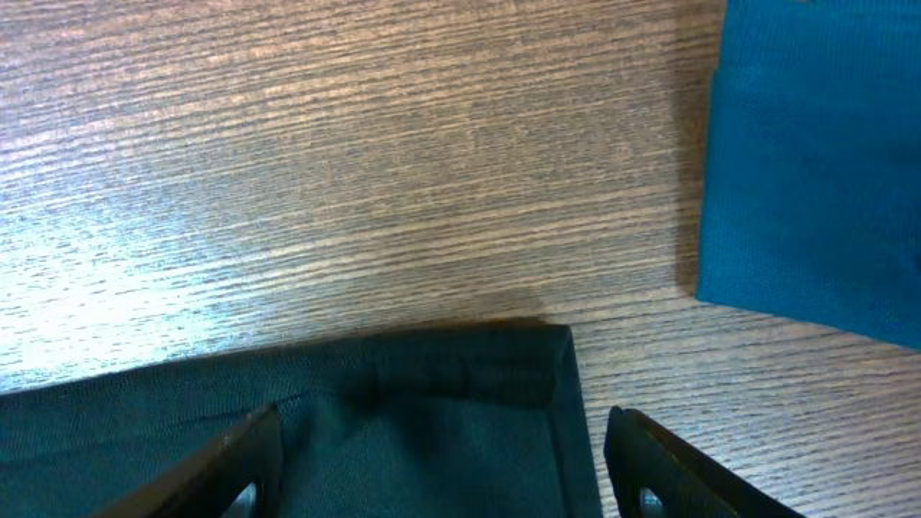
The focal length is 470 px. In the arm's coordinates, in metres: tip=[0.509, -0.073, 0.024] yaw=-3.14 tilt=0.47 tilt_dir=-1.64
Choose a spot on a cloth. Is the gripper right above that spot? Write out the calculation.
Cloth: pixel (810, 220)
Going straight down, the gripper lands at: (452, 391)
Gap right in the picture: about 0.091 m
Gap up in the picture: about 0.046 m
Picture right, in the arm's axes = (cos(yaw), sin(yaw)) = (cos(-3.14), sin(-3.14)) = (-1.000, -0.002)
Picture up, in the arm's axes = (-sin(yaw), cos(yaw)) = (0.002, -1.000)
Move = gap right * picture right + gap up * picture up = 0.091 * (-1.000, -0.002) + 0.046 * (0.002, -1.000) = (-0.091, -0.046) m
Target = tip + move = (0.509, -0.073) + (-0.091, -0.046) = (0.418, -0.119) m
Length of the move = sqrt((-0.091)^2 + (-0.046)^2) = 0.102 m
Lined up (within 0.02 m)? 0.102 >= 0.02, so no
